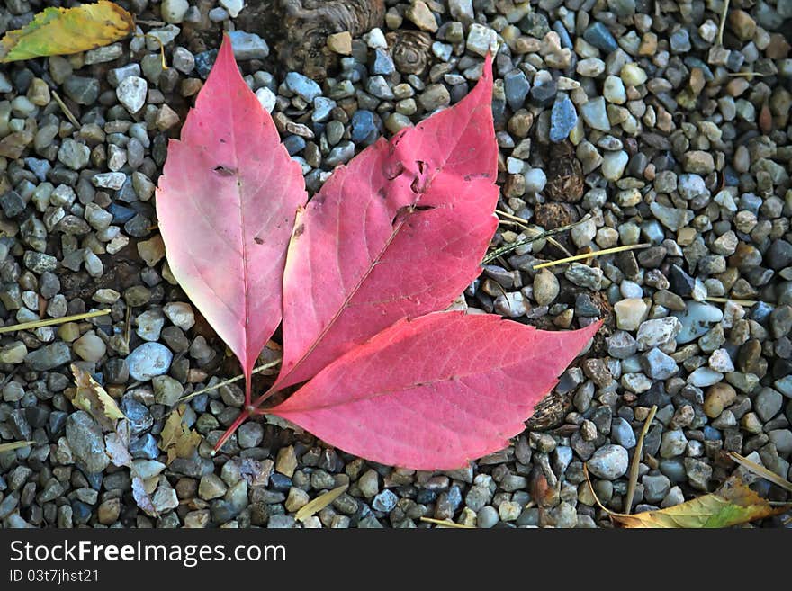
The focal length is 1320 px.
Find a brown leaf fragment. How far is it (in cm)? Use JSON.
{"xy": [94, 399], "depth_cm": 33.9}
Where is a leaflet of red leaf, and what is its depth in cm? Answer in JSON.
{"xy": [229, 210], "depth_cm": 33.8}
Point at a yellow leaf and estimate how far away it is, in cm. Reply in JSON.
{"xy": [707, 509], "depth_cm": 35.2}
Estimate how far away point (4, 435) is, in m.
0.340
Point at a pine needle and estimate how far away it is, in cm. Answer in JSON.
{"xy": [591, 255], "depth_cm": 36.3}
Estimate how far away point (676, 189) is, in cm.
37.1
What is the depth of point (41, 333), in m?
0.342
